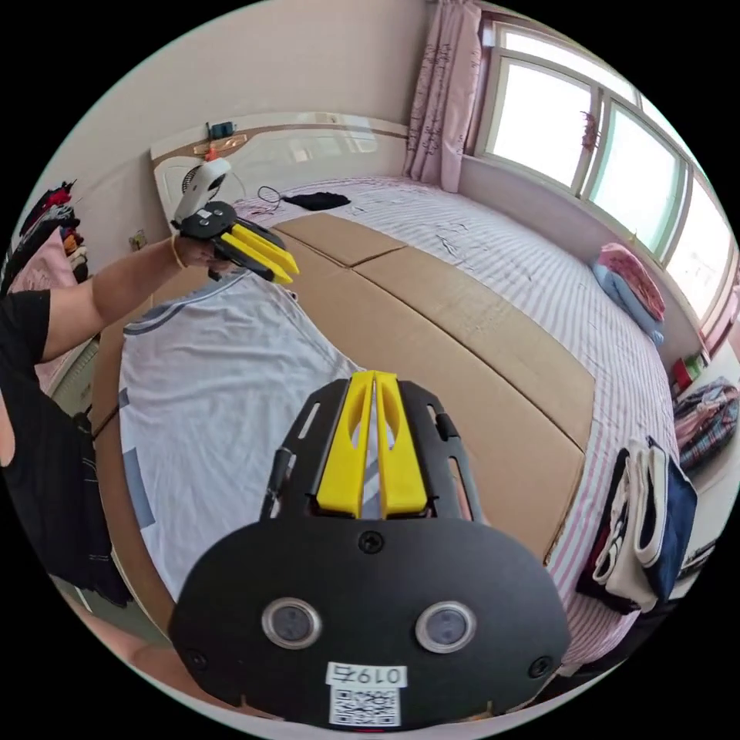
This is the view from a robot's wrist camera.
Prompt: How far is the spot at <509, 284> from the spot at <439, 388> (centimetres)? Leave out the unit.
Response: 68.5

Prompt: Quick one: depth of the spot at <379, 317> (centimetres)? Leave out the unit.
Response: 49.8

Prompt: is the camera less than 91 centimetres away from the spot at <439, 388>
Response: Yes

